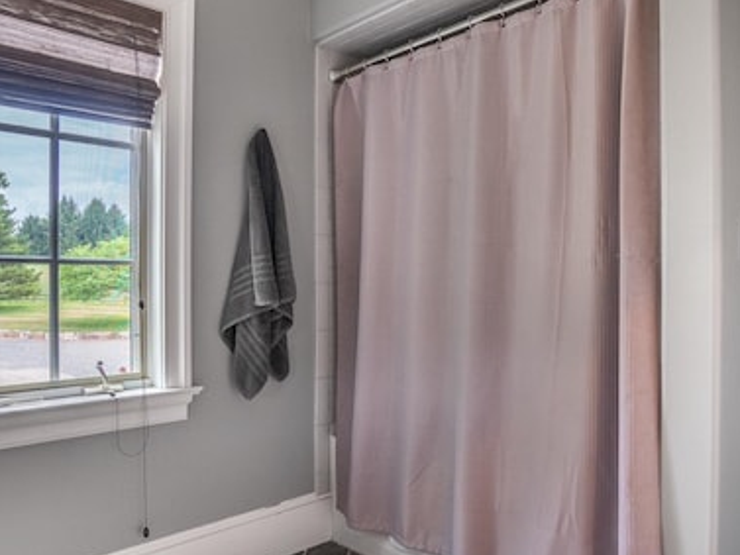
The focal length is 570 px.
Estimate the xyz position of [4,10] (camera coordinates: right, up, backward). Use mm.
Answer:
(-1056, 783, -1836)

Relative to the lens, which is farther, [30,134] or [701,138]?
[30,134]

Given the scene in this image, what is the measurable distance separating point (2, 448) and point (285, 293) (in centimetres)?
96

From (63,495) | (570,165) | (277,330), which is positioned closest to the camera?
(570,165)

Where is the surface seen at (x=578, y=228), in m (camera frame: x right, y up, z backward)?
(0.58, 0.14, -1.53)

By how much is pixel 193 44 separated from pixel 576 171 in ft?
4.68

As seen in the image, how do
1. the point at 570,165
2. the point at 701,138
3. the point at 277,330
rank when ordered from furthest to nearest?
the point at 277,330 → the point at 570,165 → the point at 701,138

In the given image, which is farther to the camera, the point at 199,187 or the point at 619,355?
the point at 199,187

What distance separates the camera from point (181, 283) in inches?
82.6

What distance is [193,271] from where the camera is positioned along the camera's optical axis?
7.03ft

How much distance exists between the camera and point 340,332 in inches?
94.5

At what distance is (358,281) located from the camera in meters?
2.35

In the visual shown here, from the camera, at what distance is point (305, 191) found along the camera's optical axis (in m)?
2.43

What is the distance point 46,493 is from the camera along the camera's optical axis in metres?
1.88

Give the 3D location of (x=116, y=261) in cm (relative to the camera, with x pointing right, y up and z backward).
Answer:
(-86, 5, -211)

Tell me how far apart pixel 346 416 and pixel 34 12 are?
1720 millimetres

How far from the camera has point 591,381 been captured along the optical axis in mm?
1487

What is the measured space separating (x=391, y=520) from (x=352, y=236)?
111 cm

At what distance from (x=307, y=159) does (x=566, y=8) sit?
1.21 metres

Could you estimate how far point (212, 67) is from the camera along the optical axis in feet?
7.18

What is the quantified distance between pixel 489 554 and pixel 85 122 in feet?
6.39

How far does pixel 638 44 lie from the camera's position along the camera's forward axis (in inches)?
55.5

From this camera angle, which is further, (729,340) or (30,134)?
(30,134)
